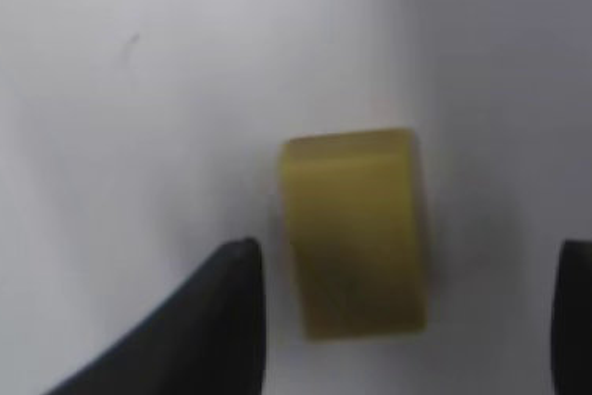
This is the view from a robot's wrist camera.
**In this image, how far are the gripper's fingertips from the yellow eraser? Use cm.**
1.9 centimeters

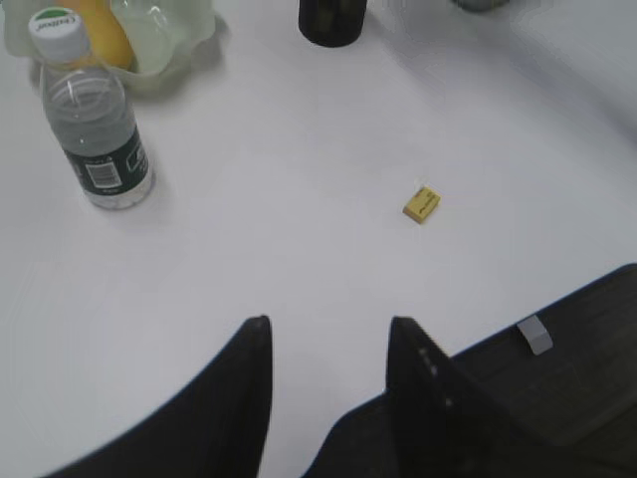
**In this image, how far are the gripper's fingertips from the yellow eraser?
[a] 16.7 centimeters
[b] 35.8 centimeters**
b

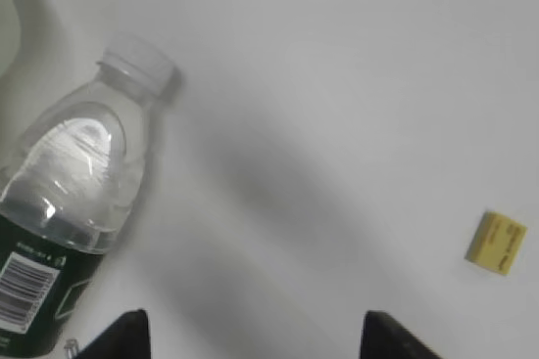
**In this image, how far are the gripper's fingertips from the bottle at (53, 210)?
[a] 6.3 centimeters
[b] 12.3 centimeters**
b

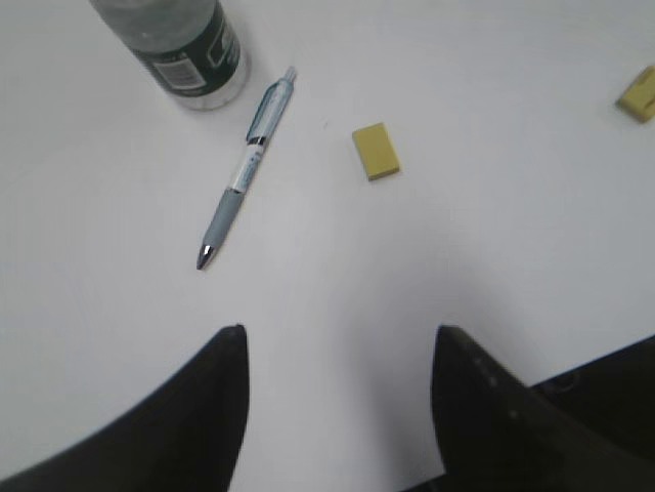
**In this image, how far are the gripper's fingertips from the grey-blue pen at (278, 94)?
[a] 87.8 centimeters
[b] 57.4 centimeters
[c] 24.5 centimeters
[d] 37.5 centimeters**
c

